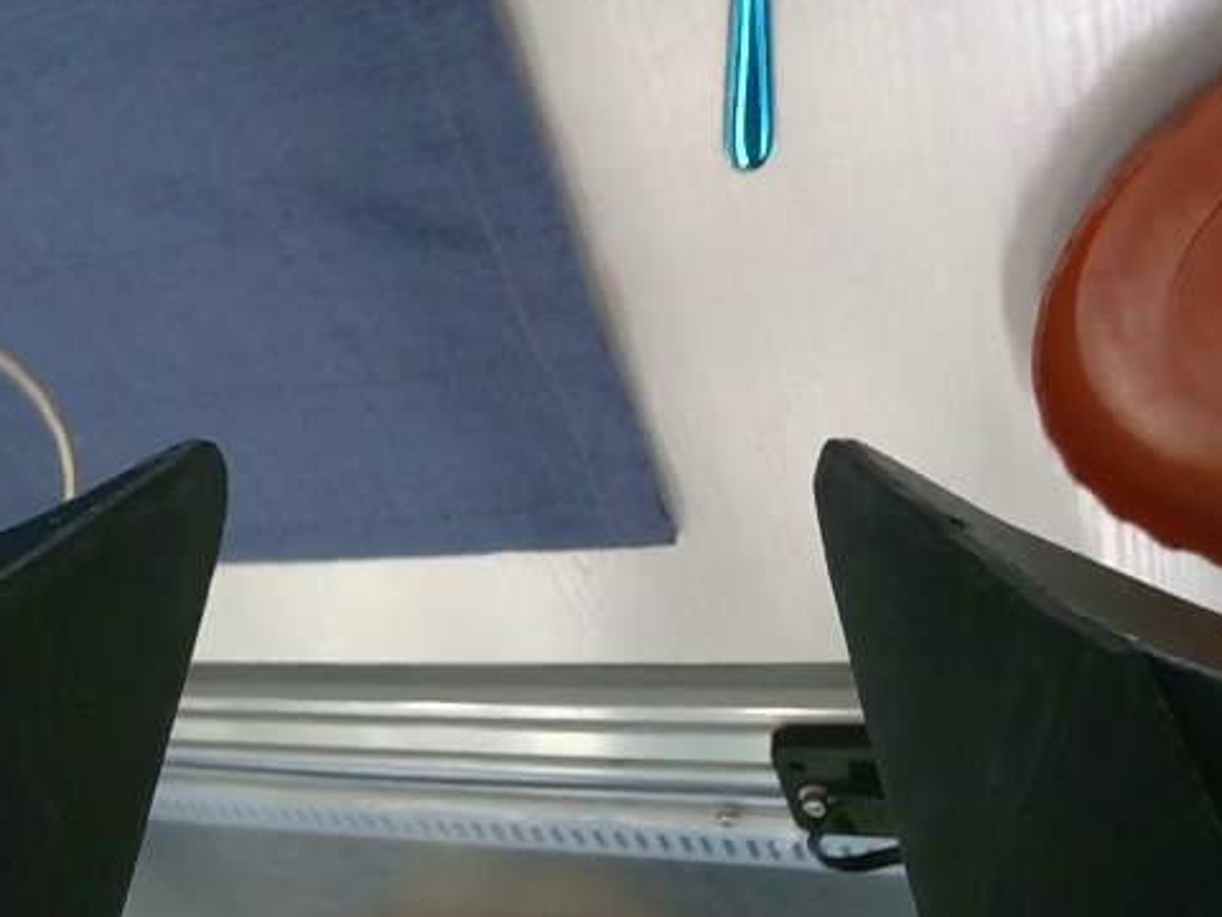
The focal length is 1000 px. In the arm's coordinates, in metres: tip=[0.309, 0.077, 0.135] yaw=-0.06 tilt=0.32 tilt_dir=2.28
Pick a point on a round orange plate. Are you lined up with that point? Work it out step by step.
Round orange plate: pixel (1195, 337)
Spot straight below the gripper: (635, 114)
Error right in the image ≈ 0.144 m
Error up in the image ≈ -0.043 m
Image right, in the arm's axes = (cos(yaw), sin(yaw)) = (cos(-0.06), sin(-0.06)) = (0.998, -0.060)
Image up, in the arm's axes = (-sin(yaw), cos(yaw)) = (0.060, 0.998)
Move = error right × image right + error up × image up = 0.144 × (0.998, -0.060) + (-0.043) × (0.060, 0.998) = (0.141, -0.052) m
New position = tip + move = (0.309, 0.077) + (0.141, -0.052) = (0.450, 0.025) m
Length of the move = √(0.141² + (-0.052)²) = 0.150 m
Lined up (within 0.02 m)? 0.150 ≥ 0.02, so no
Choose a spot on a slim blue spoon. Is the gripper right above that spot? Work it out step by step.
Slim blue spoon: pixel (749, 95)
Spot straight below the gripper: (635, 114)
Error right in the image ≈ 0.027 m
Error up in the image ≈ 0.009 m
Image right, in the arm's axes = (cos(yaw), sin(yaw)) = (cos(-0.06), sin(-0.06)) = (0.998, -0.060)
Image up, in the arm's axes = (-sin(yaw), cos(yaw)) = (0.060, 0.998)
Move = error right × image right + error up × image up = 0.027 × (0.998, -0.060) + 0.009 × (0.060, 0.998) = (0.027, 0.007) m
New position = tip + move = (0.309, 0.077) + (0.027, 0.007) = (0.336, 0.084) m
Length of the move = √(0.027² + 0.007²) = 0.028 m
Lined up (within 0.02 m)? 0.028 ≥ 0.02, so no
